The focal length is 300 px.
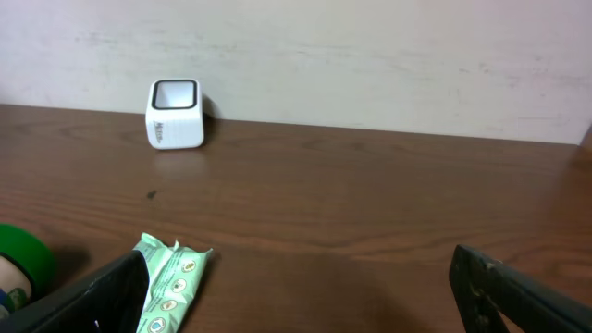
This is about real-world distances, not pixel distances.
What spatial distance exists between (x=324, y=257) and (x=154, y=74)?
0.49m

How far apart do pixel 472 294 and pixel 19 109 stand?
0.84 metres

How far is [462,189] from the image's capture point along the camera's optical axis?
0.44 meters

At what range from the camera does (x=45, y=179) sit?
1.354 ft

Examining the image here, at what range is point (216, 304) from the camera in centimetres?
26.4

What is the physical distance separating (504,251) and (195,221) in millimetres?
356

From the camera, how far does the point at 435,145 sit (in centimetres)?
56.3

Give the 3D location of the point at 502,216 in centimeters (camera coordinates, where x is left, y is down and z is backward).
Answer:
(-27.3, 6.7, -38.8)

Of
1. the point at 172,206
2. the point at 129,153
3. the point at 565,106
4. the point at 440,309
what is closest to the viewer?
the point at 440,309

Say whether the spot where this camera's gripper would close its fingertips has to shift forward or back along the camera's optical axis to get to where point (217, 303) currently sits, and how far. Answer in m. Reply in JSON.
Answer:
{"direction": "forward", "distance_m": 0.170}

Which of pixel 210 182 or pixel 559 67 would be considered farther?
pixel 559 67

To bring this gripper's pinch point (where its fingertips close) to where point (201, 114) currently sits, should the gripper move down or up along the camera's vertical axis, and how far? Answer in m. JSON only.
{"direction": "up", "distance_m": 0.118}

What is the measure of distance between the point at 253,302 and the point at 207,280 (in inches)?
2.01

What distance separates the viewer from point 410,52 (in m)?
0.53

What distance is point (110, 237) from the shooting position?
327 mm

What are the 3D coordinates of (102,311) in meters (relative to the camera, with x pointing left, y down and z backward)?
(0.050, 0.038, -0.077)

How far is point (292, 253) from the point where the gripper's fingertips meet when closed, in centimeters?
23.2

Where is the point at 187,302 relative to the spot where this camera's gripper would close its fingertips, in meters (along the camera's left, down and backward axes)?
(0.087, 0.079, -0.151)

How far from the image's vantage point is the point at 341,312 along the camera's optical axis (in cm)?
26.3

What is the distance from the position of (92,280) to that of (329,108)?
0.56 m

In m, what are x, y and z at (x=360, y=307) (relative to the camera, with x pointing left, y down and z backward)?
(-0.060, 0.127, -0.267)

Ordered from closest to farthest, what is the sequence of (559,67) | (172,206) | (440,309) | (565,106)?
(440,309)
(172,206)
(559,67)
(565,106)

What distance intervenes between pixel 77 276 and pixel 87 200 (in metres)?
0.13

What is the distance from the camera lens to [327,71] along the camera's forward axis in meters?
0.56

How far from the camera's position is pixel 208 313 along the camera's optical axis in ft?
0.84

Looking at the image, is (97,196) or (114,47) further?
(114,47)

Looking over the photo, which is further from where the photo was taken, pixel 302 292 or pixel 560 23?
pixel 560 23
